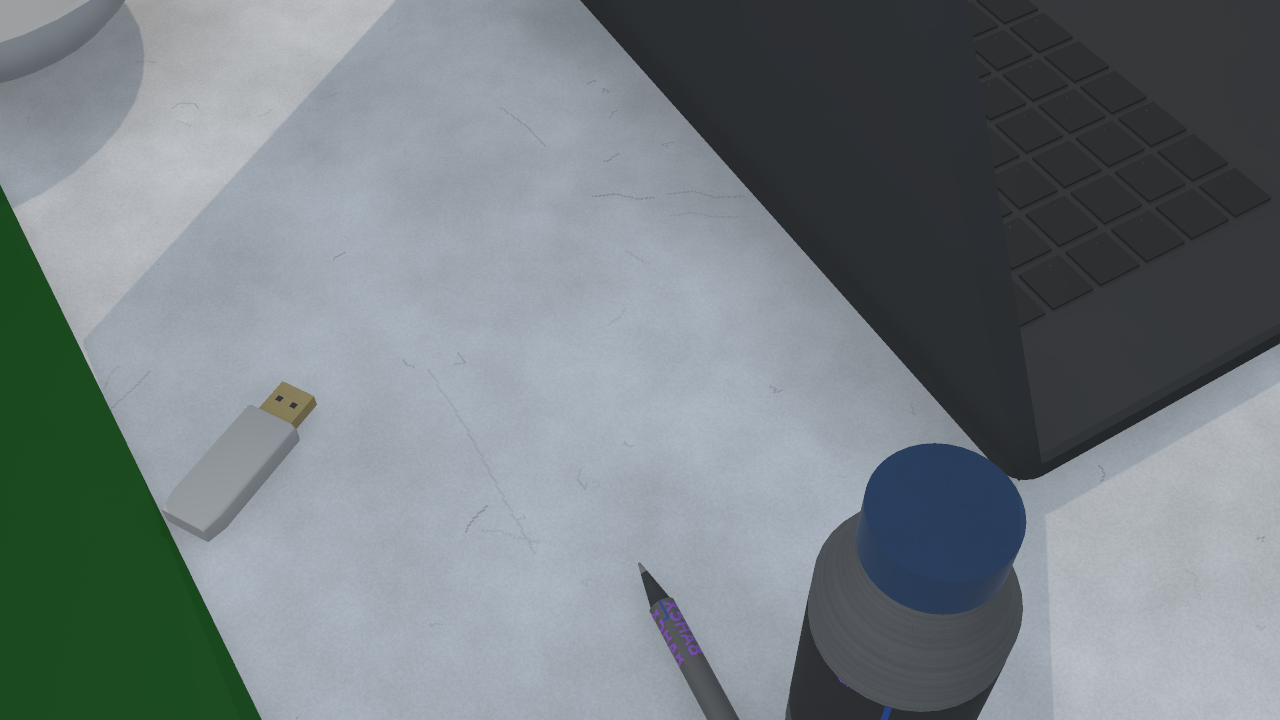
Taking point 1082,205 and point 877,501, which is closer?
point 877,501

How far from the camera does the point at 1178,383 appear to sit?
1.236ft

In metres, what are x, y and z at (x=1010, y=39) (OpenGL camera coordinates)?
(0.135, 0.116, -0.469)

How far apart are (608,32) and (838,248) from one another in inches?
6.65

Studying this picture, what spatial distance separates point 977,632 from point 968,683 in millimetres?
13

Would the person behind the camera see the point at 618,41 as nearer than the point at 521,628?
No

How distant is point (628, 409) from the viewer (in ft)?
1.270

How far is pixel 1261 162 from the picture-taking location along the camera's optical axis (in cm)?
43.0

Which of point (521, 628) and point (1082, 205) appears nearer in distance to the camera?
point (521, 628)

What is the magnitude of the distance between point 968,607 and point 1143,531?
0.142 m

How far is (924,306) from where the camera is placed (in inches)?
12.63

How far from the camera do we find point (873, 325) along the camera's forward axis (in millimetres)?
401

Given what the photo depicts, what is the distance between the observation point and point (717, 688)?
1.070 ft

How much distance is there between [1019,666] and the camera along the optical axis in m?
0.336

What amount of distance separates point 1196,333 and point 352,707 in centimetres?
26.5

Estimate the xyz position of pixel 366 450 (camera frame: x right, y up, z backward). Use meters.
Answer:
(-0.080, -0.027, -0.379)

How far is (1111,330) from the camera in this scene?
0.388 meters

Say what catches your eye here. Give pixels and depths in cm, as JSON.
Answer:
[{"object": "bottle", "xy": [914, 594], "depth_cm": 23.9}]
